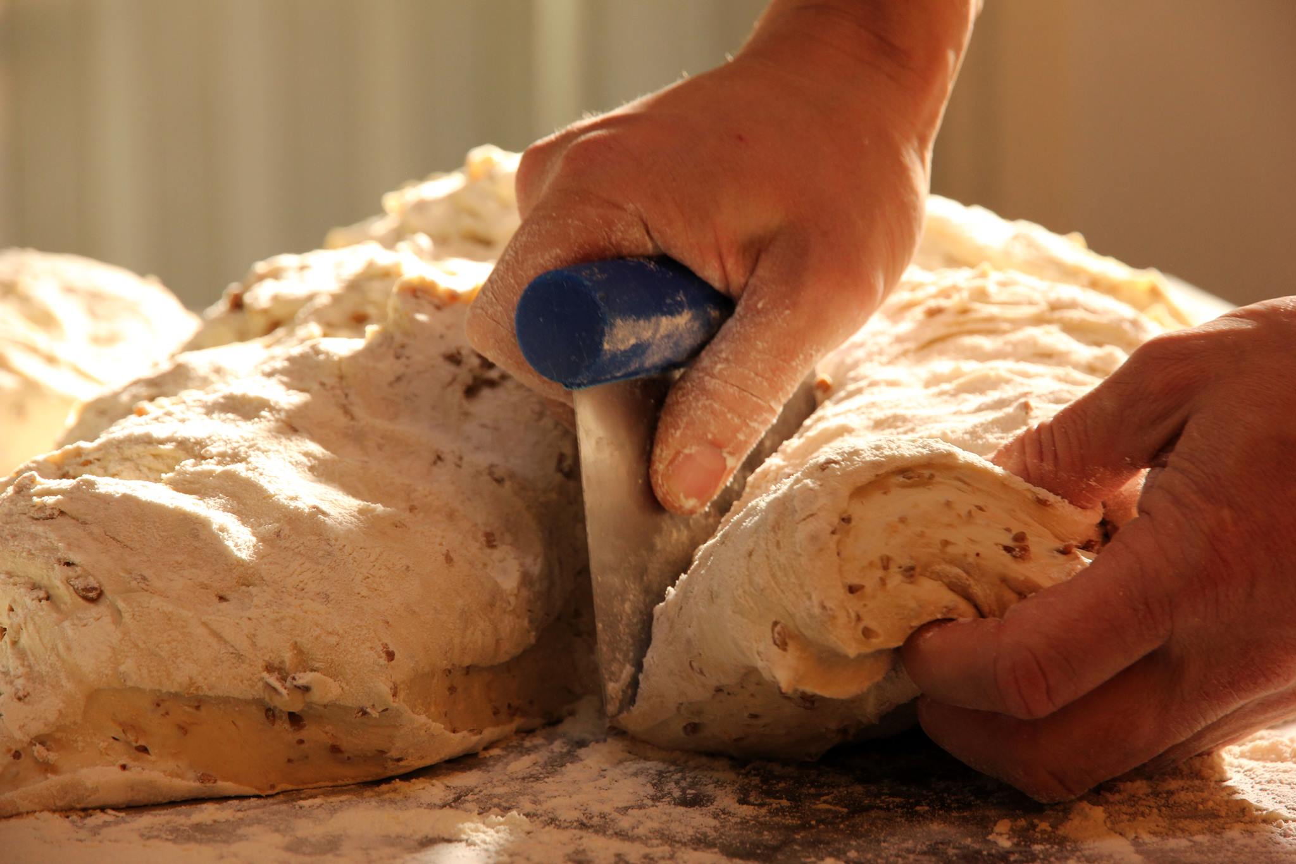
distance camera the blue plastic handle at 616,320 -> 40.8 cm from the camera.
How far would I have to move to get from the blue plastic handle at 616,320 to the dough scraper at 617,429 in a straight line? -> It's about 4.1 cm.
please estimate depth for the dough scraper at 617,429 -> Looks like 43.7 cm.
